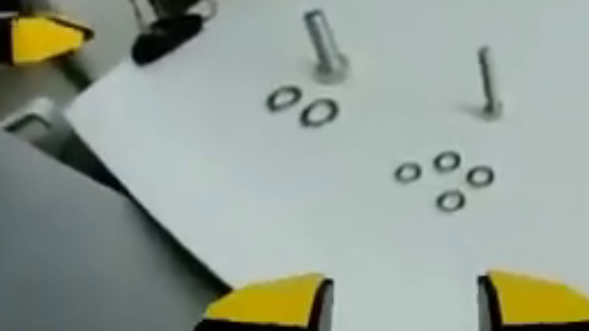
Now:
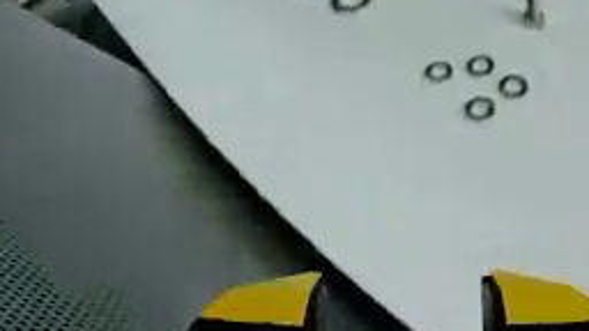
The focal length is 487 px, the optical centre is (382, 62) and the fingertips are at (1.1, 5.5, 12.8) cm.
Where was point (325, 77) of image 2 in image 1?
[299, 188]
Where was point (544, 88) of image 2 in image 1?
[510, 173]
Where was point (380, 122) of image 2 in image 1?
[356, 225]
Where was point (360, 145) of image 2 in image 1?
[338, 248]
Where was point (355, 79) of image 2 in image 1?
[328, 187]
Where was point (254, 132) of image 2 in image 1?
[234, 247]
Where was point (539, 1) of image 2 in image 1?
[496, 92]
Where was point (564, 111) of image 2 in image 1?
[532, 189]
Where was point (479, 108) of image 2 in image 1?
[450, 201]
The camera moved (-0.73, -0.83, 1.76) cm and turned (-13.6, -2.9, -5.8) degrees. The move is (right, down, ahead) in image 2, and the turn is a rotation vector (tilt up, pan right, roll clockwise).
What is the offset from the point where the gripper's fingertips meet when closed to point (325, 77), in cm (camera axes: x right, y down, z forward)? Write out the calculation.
Match in image 1: (299, 188)
Lens distortion: too large to triangulate
Estimated depth ≈ 35.1 cm
Right of the camera = (x - centre x) · depth / focal length = (325 - 382) · 35.1 / 487 = -4.1 cm
Down from the camera = (y - centre y) · depth / focal length = (77 - 62) · 35.1 / 487 = 1.1 cm
From the fingertips = (right, down, depth) - fingertips = (-4.1, 1.1, 35.1) - (1.1, 5.5, 12.8) = (-5.2, -4.4, 22.3) cm
Between the fingers? no
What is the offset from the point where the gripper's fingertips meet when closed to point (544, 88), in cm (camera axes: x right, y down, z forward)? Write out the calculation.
Match in image 1: (510, 173)
Lens distortion: too large to triangulate
Estimated depth ≈ 30.2 cm
Right of the camera ≈ 10.4 cm
Down from the camera ≈ 1.7 cm
From the fingertips = (right, down, depth) - fingertips = (10.4, 1.7, 30.2) - (1.1, 5.5, 12.8) = (9.3, -3.8, 17.4) cm
Between the fingers? no
